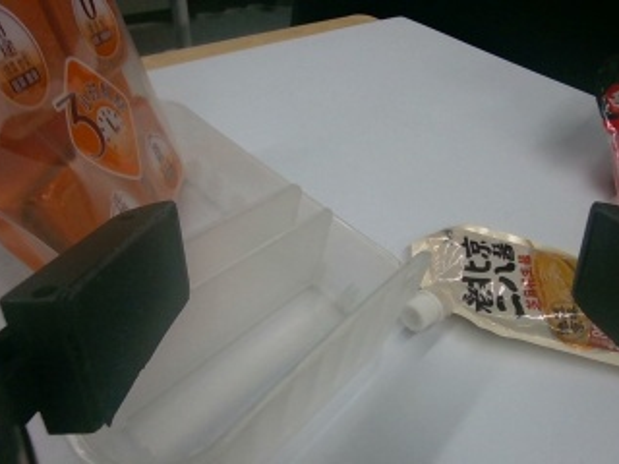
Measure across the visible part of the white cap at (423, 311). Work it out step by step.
True size ~ 2.3 cm
Endpoints: (407, 325), (438, 299)
Size in pixels = sqrt((438 - 407)**2 + (325 - 299)**2) = 40 px
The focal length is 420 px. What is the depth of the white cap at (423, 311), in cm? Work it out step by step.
Distance from the camera = focal length * true size / size in pixels = 420 * 2.3 / 40 = 24.1 cm
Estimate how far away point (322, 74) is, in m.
0.47
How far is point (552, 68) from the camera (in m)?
0.84
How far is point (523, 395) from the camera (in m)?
0.22
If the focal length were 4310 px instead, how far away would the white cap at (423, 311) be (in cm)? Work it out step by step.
Distance from the camera = focal length * true size / size in pixels = 4310 * 2.3 / 40 = 247.8 cm
